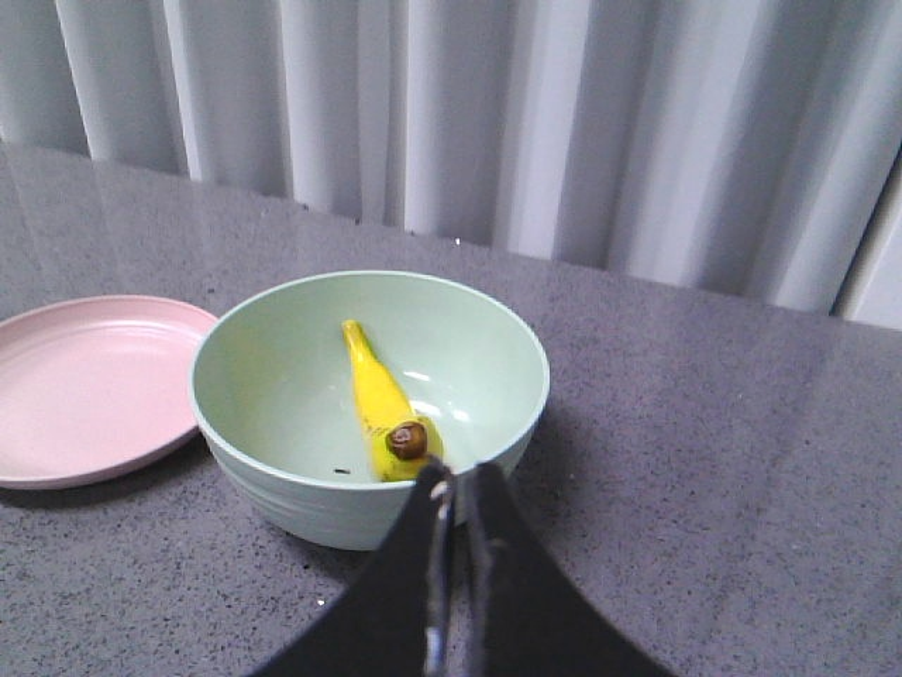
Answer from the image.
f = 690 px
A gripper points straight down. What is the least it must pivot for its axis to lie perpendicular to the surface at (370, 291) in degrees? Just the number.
74
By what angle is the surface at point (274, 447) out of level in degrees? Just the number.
49
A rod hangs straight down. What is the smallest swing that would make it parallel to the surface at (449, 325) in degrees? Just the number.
14
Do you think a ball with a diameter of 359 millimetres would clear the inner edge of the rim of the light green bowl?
no
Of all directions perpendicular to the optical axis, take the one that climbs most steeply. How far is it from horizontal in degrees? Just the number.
56
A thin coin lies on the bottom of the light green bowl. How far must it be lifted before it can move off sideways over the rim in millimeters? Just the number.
86
